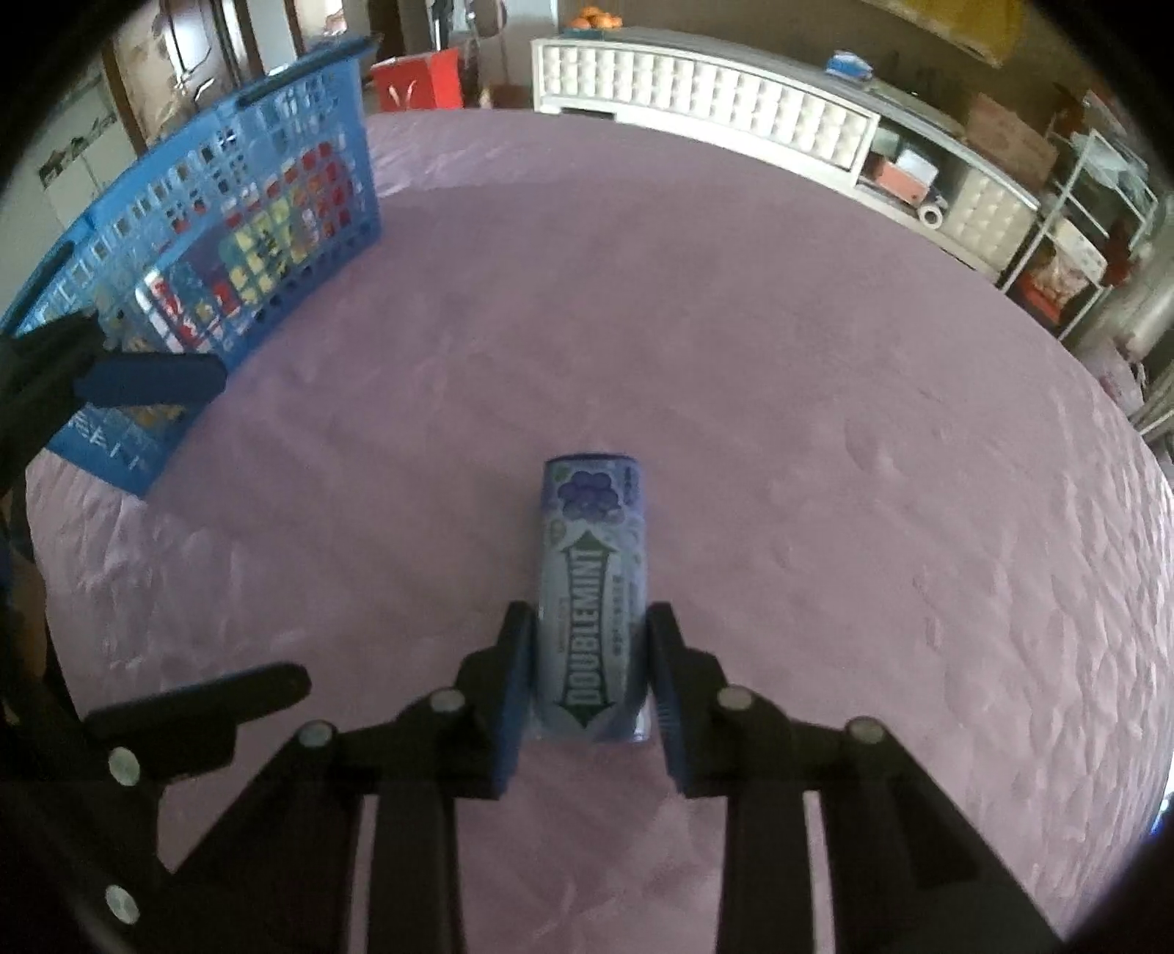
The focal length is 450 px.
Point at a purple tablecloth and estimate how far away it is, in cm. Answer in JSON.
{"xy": [734, 331], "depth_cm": 18.8}
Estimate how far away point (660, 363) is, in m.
0.179
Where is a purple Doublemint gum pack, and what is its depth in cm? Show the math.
Location: (591, 558)
Edges: (537, 597), (647, 597)
Size in the image = 647 - 537 = 110 px
Actual size ≈ 3.0 cm
Distance = focal length · actual size / size in the image = 450 · 3.0 / 110 = 12.3 cm
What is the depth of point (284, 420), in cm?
16.9
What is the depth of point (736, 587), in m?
0.142
